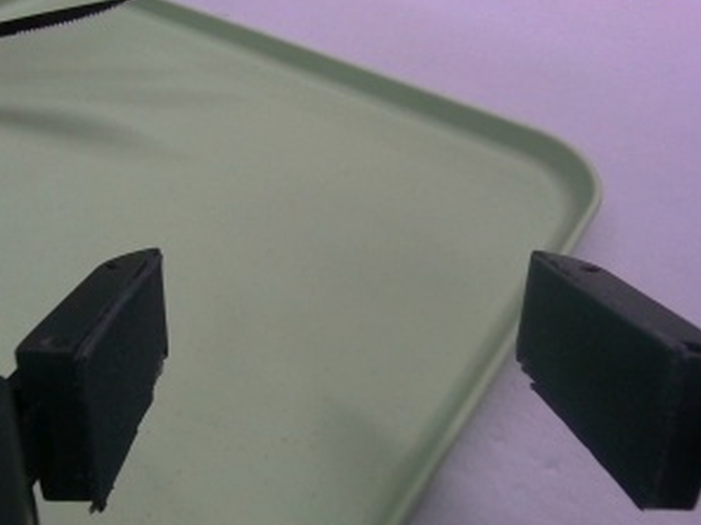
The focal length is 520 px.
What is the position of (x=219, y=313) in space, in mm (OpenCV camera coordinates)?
(-45, 17, 173)

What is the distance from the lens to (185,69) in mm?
267

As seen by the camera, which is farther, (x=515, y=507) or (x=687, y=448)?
(x=515, y=507)

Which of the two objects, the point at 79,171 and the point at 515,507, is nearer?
the point at 515,507

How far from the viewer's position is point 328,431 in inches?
5.92

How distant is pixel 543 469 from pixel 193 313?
117 mm

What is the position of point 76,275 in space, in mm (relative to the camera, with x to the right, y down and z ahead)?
(-100, 5, 179)

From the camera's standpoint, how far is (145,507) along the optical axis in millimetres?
134

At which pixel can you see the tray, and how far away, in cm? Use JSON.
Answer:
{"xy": [268, 211], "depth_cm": 20.4}

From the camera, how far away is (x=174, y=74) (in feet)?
0.866

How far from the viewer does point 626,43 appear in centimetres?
30.0

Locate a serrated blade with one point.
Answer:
[36,22]

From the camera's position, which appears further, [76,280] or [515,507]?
[76,280]

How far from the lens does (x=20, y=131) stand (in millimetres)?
231

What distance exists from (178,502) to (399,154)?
15.9 centimetres

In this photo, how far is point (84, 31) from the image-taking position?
29.3 centimetres

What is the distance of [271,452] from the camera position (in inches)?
5.72

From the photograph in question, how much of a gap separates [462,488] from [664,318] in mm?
86

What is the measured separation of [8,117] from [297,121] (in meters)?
0.145
